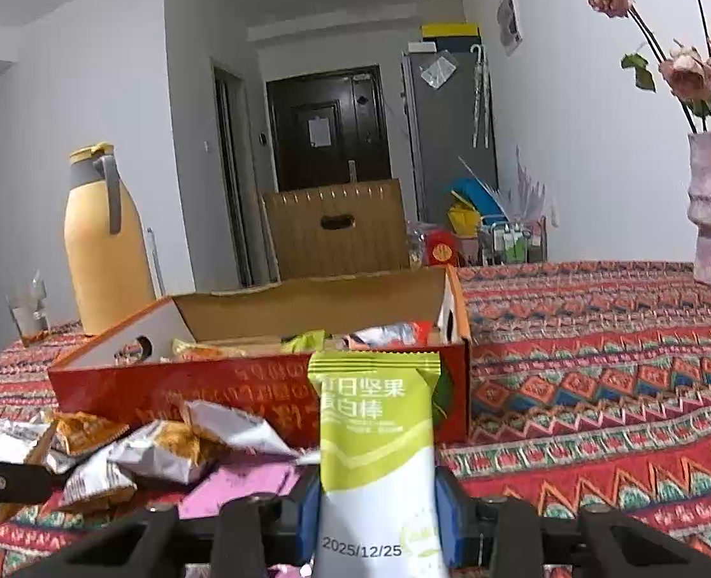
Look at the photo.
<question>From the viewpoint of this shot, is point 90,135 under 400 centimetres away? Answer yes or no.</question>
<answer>yes</answer>
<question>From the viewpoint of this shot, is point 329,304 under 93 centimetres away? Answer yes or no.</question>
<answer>yes</answer>
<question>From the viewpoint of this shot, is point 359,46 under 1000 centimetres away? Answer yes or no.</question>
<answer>yes</answer>
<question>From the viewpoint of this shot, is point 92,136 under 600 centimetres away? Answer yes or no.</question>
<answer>yes</answer>
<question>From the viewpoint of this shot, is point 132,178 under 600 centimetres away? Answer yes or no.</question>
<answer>yes</answer>
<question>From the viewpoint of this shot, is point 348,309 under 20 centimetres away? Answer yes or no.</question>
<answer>no</answer>
